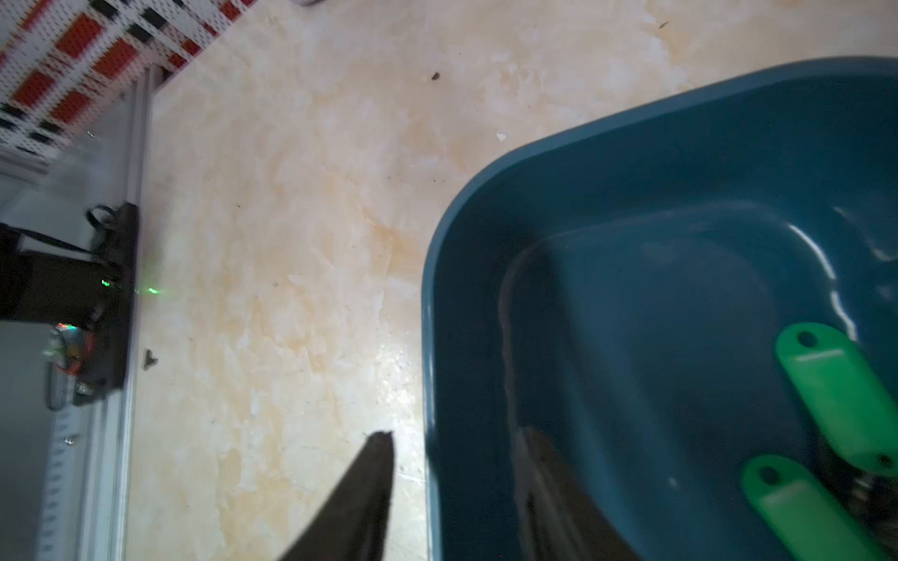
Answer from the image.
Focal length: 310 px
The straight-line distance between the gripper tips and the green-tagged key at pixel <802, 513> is 12 centimetres.
